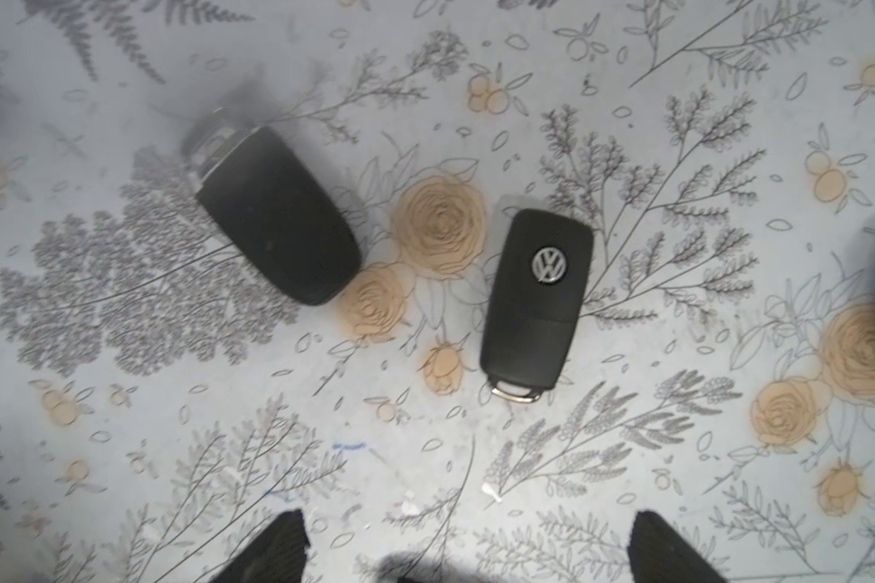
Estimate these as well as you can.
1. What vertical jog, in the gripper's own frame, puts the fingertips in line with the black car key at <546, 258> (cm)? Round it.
Up: 4 centimetres.
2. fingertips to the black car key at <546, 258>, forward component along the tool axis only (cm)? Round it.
8 centimetres.
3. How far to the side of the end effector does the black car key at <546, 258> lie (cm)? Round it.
Right: 3 centimetres.
